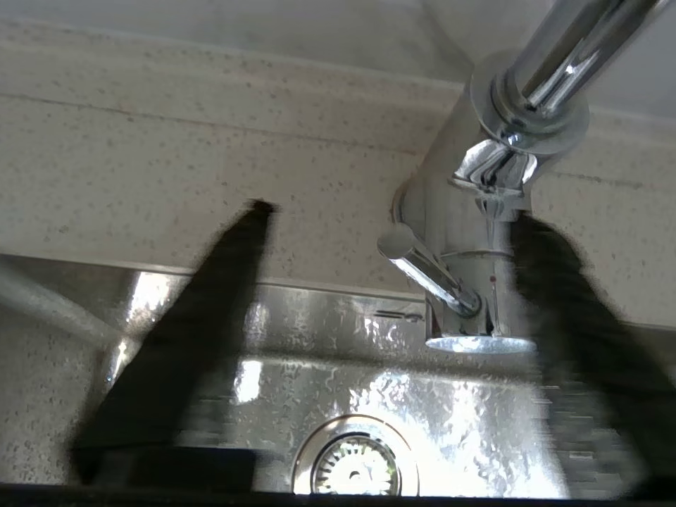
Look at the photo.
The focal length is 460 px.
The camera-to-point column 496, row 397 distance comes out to 45.1 centimetres.
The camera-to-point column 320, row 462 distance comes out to 42.2 centimetres.
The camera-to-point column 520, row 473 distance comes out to 42.9 centimetres.
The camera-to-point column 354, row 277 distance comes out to 26.9 centimetres.
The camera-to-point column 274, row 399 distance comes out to 43.8 centimetres.
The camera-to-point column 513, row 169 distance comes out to 19.9 centimetres.
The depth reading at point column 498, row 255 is 20.3 centimetres.
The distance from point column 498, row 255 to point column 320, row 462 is 30.5 centimetres.
